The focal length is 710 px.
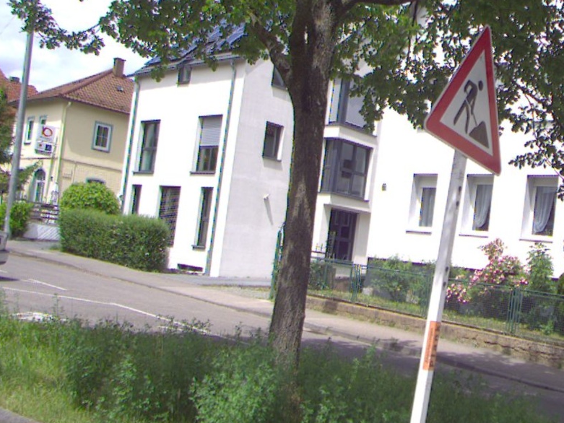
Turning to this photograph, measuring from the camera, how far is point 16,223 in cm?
3552

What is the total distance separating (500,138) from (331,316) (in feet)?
45.7

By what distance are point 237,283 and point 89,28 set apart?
1886 centimetres

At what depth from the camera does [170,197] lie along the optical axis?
31.8 meters

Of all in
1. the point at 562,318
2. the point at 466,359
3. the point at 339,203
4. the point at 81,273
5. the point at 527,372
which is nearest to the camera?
the point at 527,372

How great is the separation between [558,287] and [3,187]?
3142cm

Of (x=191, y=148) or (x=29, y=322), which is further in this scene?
(x=191, y=148)

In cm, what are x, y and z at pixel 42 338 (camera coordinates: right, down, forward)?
(-243, 130, 804)

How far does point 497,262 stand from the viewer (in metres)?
16.3

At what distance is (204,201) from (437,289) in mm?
13814

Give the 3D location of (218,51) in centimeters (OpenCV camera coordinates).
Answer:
(-67, -174, 851)

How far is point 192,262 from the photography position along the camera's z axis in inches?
1157

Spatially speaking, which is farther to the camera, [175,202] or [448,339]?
[175,202]

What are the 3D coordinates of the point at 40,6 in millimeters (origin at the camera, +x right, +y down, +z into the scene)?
(-2284, -1915, 7753)

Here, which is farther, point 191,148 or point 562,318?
point 191,148

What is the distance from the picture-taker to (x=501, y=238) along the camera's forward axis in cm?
1779

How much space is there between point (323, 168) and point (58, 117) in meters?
36.8

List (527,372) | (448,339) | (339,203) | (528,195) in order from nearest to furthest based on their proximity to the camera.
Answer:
(527,372) < (448,339) < (528,195) < (339,203)

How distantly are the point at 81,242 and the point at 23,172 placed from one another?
12647mm

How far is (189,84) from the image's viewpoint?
31316 millimetres

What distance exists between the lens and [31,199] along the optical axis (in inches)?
1689

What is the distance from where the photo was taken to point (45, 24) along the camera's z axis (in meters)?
7.81

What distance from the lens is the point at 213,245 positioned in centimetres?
2825
